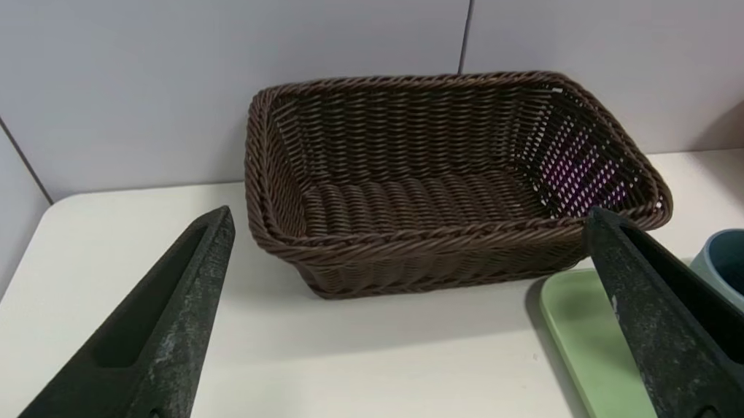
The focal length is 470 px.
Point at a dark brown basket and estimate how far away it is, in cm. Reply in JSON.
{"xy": [459, 249], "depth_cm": 29.8}
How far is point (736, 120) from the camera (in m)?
0.513
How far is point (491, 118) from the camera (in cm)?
44.4
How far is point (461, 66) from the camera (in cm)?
42.2
